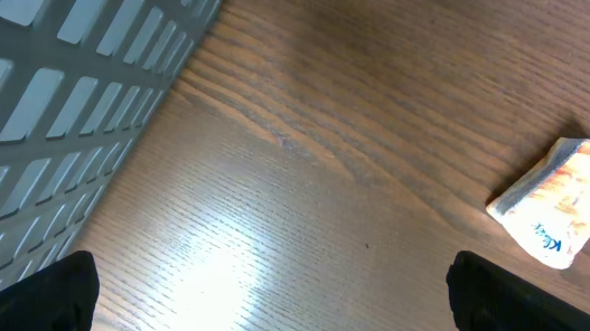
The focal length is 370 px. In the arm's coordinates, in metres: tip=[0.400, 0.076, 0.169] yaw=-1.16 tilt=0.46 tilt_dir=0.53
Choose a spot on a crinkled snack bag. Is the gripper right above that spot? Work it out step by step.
Crinkled snack bag: at (551, 210)
Where the gripper would land: (282, 189)
Error right in the image: about 0.174 m
Error up in the image: about -0.007 m
Image right, in the arm's axes = (cos(yaw), sin(yaw)) = (cos(-1.16), sin(-1.16)) = (0.399, -0.917)
Image up, in the arm's axes = (-sin(yaw), cos(yaw)) = (0.917, 0.399)
Move = error right * image right + error up * image up = 0.174 * (0.399, -0.917) + (-0.007) * (0.917, 0.399) = (0.063, -0.162) m
Goal = tip + move = (0.400, 0.076) + (0.063, -0.162) = (0.463, -0.086) m
Length of the move = sqrt(0.063^2 + (-0.162)^2) = 0.174 m
Lined up (within 0.02 m)? 0.174 >= 0.02, so no
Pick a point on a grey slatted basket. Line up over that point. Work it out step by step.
Grey slatted basket: at (58, 26)
Where the gripper would land: (282, 189)
Error right in the image: about -0.069 m
Error up in the image: about 0.070 m
Image right, in the arm's axes = (cos(yaw), sin(yaw)) = (cos(-1.16), sin(-1.16)) = (0.399, -0.917)
Image up, in the arm's axes = (-sin(yaw), cos(yaw)) = (0.917, 0.399)
Move = error right * image right + error up * image up = -0.069 * (0.399, -0.917) + 0.070 * (0.917, 0.399) = (0.037, 0.091) m
Goal = tip + move = (0.400, 0.076) + (0.037, 0.091) = (0.437, 0.167) m
Length of the move = sqrt(0.037^2 + 0.091^2) = 0.098 m
Already lined up (within 0.02 m)? 0.098 >= 0.02, so no
